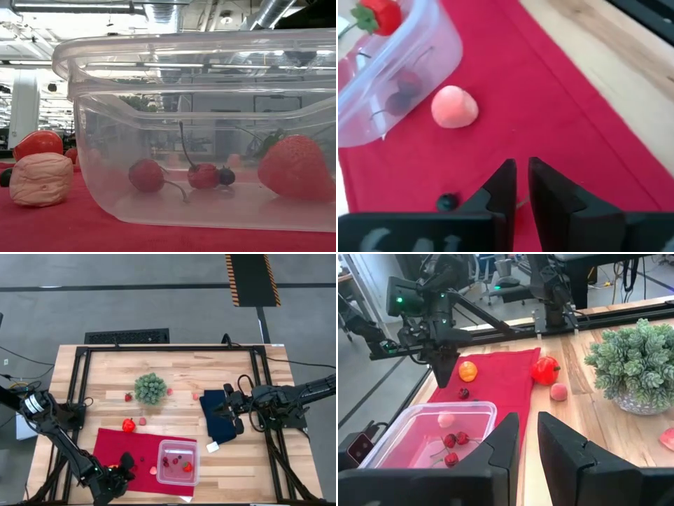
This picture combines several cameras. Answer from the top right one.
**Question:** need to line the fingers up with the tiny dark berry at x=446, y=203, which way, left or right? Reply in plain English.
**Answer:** Horizontally, the tiny dark berry at x=446, y=203 is offset from the gripper to the left.

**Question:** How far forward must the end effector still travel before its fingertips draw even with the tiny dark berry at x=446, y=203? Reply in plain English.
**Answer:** Along the tool axis, the tiny dark berry at x=446, y=203 sits beyond the tool tip by 3.6 centimeters.

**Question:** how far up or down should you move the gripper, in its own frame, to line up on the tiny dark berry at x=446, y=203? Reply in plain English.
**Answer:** In gripper coordinates, the vertical delta from the gripper's pointing axis to the tiny dark berry at x=446, y=203 is 4.9 centimeters down.

